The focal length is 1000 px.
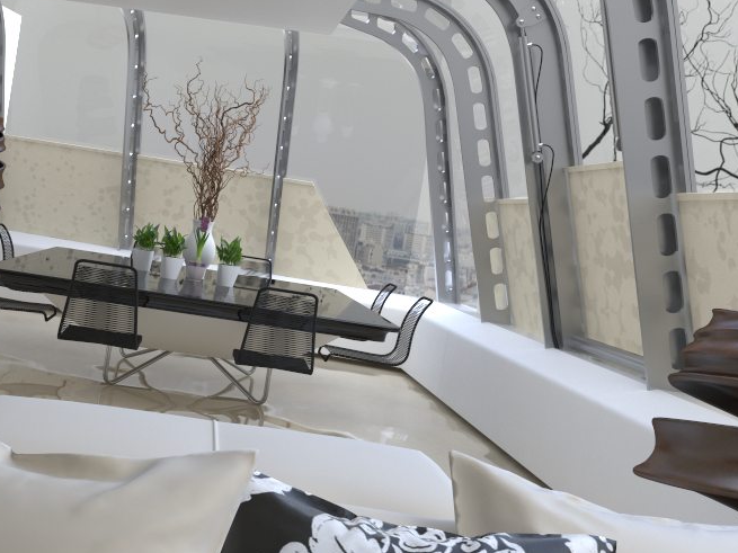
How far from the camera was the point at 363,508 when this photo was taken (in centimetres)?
160

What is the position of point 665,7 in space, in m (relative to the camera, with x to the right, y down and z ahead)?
(1.48, -1.35, 5.07)

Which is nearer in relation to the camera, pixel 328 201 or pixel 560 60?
pixel 560 60

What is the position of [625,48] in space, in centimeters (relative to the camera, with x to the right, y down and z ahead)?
(129, -114, 509)

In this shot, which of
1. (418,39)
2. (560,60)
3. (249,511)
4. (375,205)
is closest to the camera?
(249,511)

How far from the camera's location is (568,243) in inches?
261

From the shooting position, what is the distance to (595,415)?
5.19 m

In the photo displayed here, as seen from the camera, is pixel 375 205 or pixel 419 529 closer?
pixel 419 529

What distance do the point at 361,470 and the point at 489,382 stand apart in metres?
5.21

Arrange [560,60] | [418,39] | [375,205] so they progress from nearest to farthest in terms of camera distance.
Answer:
[560,60] < [418,39] < [375,205]

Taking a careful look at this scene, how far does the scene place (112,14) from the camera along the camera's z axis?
9652 mm

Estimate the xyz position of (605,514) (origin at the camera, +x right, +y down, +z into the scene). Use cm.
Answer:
(36, 37, 157)

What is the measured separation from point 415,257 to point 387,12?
2.95 m

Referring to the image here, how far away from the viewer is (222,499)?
1.31 meters

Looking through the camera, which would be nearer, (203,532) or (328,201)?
(203,532)

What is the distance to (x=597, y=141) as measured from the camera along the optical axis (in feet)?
20.4

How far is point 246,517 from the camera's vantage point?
1382mm

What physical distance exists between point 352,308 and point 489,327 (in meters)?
1.47

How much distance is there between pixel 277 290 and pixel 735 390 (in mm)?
2784

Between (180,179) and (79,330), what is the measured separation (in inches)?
194

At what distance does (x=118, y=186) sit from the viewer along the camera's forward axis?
10250mm

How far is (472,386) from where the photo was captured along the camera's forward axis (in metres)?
7.35

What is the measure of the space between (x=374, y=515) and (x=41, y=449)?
57 cm
